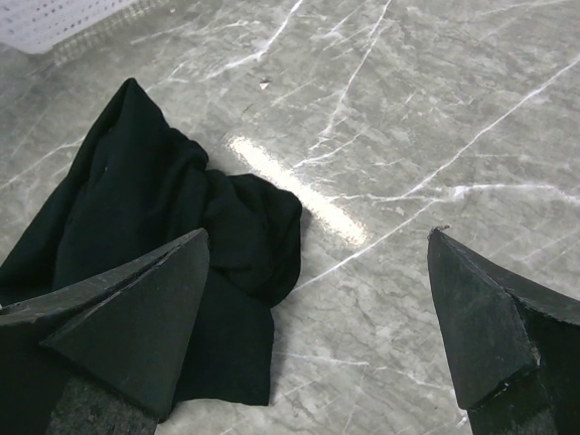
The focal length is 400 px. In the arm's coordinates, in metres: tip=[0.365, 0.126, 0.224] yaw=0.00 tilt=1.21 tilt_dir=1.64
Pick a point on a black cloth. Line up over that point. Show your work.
Black cloth: at (137, 188)
Going straight down, the gripper lands at: (372, 289)
Error right in the image ≈ -0.165 m
Error up in the image ≈ 0.067 m
Image right, in the arm's axes = (cos(yaw), sin(yaw)) = (cos(0.00), sin(0.00)) = (1.000, 0.000)
Image up, in the arm's axes = (-sin(yaw), cos(yaw)) = (0.000, 1.000)
Move = error right × image right + error up × image up = -0.165 × (1.000, 0.000) + 0.067 × (0.000, 1.000) = (-0.165, 0.067) m
New position = tip + move = (0.365, 0.126) + (-0.165, 0.067) = (0.200, 0.193) m
Length of the move = √((-0.165)² + 0.067²) = 0.178 m
Lined up to begin with (within 0.02 m)? 0.178 ≥ 0.02, so no
